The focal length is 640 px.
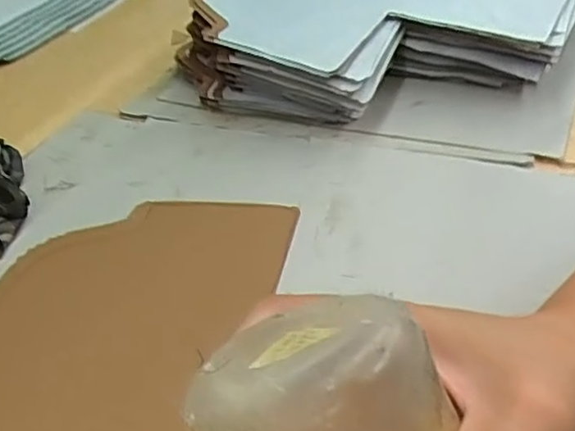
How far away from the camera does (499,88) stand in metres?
0.563

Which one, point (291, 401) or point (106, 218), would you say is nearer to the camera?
point (291, 401)

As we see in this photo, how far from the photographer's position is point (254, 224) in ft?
1.493

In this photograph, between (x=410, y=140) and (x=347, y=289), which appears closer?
(x=347, y=289)

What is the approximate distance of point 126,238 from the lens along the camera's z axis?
0.450 m

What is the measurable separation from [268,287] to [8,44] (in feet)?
1.646

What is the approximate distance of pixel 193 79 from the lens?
617mm

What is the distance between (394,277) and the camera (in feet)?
1.313

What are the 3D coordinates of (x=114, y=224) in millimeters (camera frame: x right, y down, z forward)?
(-126, 6, 459)

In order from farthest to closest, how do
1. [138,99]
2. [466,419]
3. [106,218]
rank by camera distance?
[138,99]
[106,218]
[466,419]

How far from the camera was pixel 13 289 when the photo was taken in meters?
0.409

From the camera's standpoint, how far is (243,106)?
56.9 centimetres

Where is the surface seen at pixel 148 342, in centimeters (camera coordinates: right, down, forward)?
(-8.7, 7.9, 39.5)

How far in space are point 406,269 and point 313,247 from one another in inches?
2.47

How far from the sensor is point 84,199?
49.1 centimetres

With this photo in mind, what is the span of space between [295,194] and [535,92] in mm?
243

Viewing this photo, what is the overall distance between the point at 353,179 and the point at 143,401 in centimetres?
22.4

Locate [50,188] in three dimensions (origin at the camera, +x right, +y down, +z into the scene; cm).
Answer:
(-19.0, -2.2, 50.4)

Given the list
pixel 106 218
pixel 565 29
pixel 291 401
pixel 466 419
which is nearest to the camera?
pixel 291 401

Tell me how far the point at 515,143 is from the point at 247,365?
1.572ft

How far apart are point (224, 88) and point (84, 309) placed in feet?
0.858

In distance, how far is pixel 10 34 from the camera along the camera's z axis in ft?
2.489

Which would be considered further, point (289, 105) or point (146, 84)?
point (146, 84)
